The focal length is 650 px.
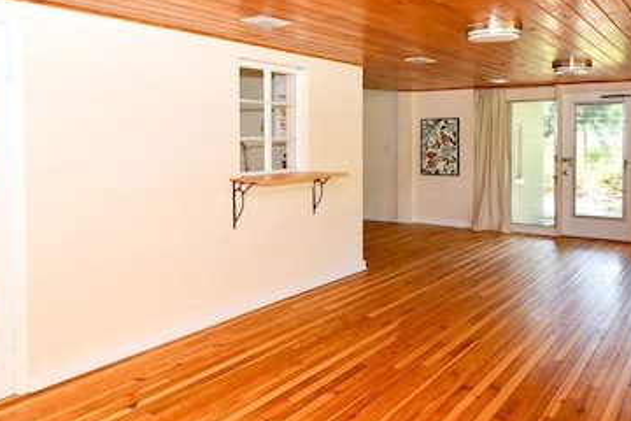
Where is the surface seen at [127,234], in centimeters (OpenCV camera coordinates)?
(-130, 16, 441)

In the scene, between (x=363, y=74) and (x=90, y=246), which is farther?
(x=363, y=74)

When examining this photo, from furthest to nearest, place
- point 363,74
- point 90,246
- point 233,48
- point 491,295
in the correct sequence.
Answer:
point 363,74
point 491,295
point 233,48
point 90,246

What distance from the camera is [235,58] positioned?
540 cm

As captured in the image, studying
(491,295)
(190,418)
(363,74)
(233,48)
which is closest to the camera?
(190,418)

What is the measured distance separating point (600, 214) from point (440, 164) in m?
2.57

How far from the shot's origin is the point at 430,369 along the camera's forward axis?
14.2 ft

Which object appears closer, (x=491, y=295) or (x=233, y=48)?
(x=233, y=48)

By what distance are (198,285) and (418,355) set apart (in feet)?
5.78

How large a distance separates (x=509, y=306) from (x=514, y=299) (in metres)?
0.30

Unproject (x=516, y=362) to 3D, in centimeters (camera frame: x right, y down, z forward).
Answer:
(134, 102, 452)

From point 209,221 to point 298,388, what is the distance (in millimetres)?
1761

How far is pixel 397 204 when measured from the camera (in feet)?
38.8

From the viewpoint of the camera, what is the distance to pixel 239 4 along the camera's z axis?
4061mm

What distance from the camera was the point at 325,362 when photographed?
14.6ft

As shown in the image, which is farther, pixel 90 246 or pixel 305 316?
pixel 305 316

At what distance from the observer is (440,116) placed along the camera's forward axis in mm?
11221

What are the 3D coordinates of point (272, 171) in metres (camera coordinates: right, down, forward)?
(-0.41, -0.36, 6.07)

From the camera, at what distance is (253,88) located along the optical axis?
5873mm

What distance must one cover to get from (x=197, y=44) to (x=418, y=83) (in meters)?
5.50

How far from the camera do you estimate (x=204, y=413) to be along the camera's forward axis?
11.7ft

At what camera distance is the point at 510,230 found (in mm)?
10729

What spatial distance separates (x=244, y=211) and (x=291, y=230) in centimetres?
81
